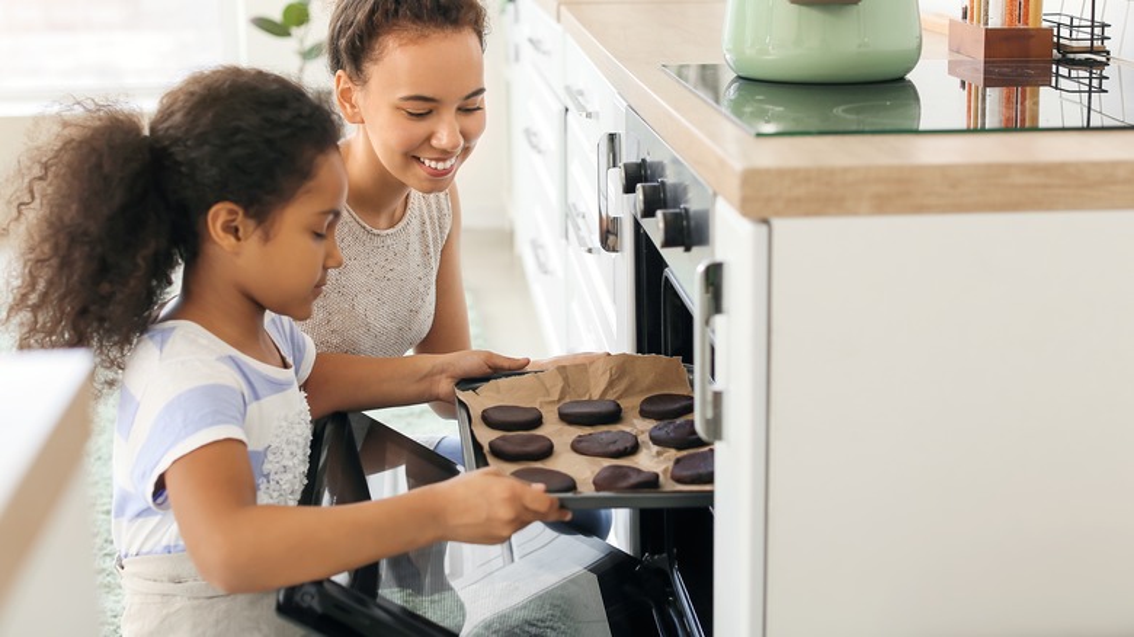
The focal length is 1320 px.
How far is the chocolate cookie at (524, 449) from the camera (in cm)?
126.4
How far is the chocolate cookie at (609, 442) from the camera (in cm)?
126.6
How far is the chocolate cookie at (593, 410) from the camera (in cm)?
135.1
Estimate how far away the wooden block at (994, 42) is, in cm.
160.4
